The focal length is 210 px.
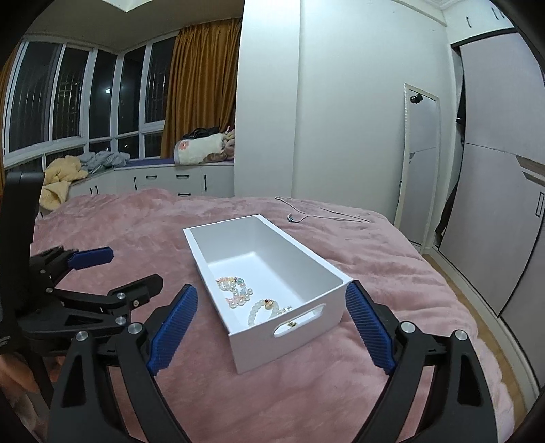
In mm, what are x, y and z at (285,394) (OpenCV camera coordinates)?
(16, 208, 197)

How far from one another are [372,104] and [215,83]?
159.4 cm

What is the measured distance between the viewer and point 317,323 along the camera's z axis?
0.268 m

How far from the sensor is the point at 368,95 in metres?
1.123

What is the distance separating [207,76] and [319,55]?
1315mm

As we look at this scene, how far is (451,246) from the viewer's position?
1246 millimetres

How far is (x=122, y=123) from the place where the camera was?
2.074m

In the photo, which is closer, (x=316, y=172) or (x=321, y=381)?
(x=321, y=381)

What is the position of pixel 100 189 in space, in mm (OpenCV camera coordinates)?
(-1674, -358, 1506)

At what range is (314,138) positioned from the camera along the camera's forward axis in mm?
1257

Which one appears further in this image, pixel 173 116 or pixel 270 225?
pixel 173 116

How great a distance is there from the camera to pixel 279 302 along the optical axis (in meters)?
0.365

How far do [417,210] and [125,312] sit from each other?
1799 millimetres

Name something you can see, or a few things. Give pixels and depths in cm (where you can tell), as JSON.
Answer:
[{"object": "white plastic box", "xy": [269, 269], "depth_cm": 45.6}, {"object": "thin necklace", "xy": [284, 310]}, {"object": "pearl bracelet", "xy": [261, 308]}, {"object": "leaning mirror", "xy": [417, 150]}, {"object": "pink plush blanket", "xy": [392, 307]}, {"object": "pastel bead bracelet", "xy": [235, 291]}]

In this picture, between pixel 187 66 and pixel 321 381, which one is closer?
pixel 321 381

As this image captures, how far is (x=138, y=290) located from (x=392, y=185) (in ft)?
5.322

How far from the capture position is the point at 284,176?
4.366 ft

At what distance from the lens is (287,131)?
120.9 cm
